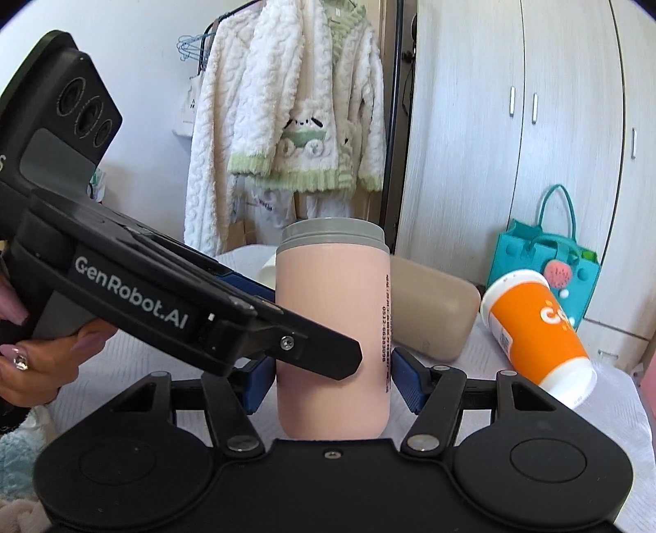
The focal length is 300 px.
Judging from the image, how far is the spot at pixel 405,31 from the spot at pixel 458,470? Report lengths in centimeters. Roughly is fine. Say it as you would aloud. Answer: one hundred forty-five centimetres
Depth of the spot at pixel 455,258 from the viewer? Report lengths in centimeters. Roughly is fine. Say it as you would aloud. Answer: ninety-two centimetres
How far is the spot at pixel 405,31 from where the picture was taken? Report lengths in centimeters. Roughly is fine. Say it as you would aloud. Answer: ninety-three centimetres
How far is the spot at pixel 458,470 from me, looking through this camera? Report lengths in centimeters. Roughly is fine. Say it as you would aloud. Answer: four centimetres
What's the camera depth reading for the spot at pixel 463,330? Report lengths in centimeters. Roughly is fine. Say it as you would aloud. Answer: twenty-three centimetres
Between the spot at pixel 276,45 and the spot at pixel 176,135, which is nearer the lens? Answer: the spot at pixel 276,45
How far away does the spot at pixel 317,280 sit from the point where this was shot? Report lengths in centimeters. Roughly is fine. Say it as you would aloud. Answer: twelve centimetres
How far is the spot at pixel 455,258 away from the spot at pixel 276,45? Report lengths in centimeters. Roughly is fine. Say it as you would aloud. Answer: eighty centimetres
